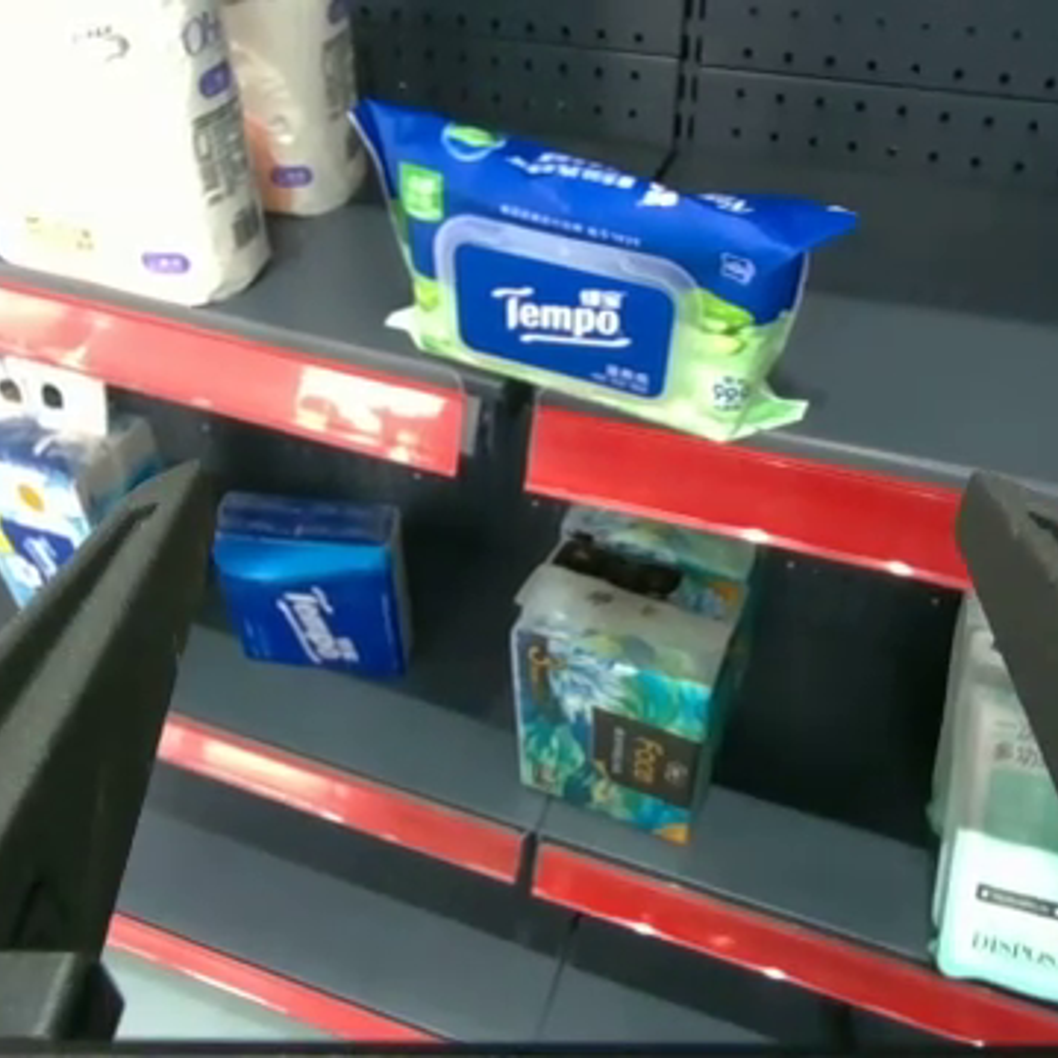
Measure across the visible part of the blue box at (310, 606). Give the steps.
True size ≈ 12.5 cm
Edges: (305, 666), (320, 502)
Apparent size = √((320 - 305)² + (666 - 502)²) = 165 px
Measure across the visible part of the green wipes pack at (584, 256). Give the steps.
True size ≈ 8.7 cm
Edges: (554, 386), (605, 169)
Apparent size = √((605 - 554)² + (386 - 169)²) = 223 px
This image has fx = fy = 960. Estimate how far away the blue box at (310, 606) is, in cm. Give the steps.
Depth = focal length · true size / apparent size = 960 · 12.5 / 165 = 72.7 cm
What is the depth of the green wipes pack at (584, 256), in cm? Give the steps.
Depth = focal length · true size / apparent size = 960 · 8.7 / 223 = 37.5 cm
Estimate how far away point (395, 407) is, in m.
0.419
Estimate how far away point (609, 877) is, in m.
0.632
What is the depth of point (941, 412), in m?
0.401
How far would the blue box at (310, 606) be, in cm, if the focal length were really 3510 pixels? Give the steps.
Depth = focal length · true size / apparent size = 3510 · 12.5 / 165 = 265.9 cm
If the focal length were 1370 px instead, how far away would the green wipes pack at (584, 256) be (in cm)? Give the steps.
Depth = focal length · true size / apparent size = 1370 · 8.7 / 223 = 53.4 cm
